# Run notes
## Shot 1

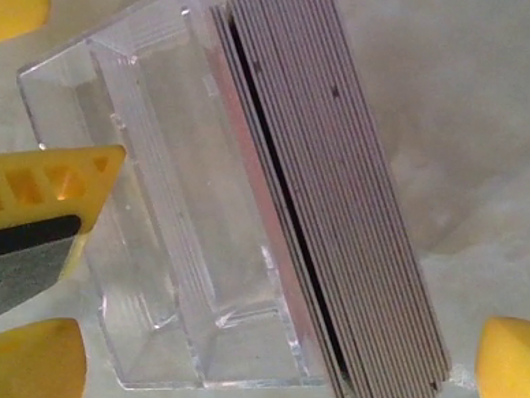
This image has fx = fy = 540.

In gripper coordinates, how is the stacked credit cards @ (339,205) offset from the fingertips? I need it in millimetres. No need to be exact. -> 11 right / 18 up / 16 forward
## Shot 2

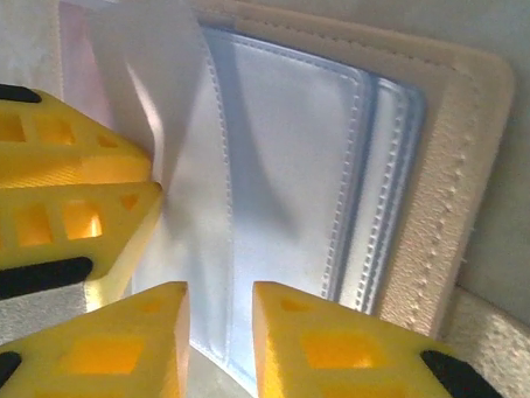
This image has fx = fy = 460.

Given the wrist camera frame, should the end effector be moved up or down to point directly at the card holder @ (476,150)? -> up
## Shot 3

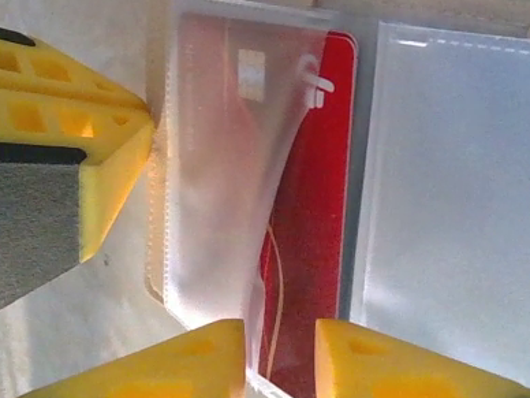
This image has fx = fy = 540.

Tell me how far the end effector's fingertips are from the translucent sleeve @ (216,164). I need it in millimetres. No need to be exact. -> 53
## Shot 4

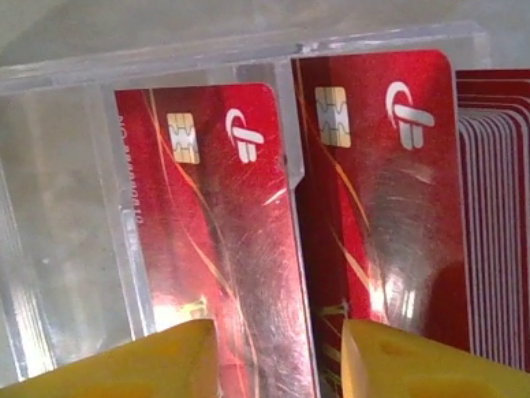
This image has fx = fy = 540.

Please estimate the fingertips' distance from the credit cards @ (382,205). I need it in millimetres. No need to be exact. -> 30
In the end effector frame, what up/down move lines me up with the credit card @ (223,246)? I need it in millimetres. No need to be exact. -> 4 up
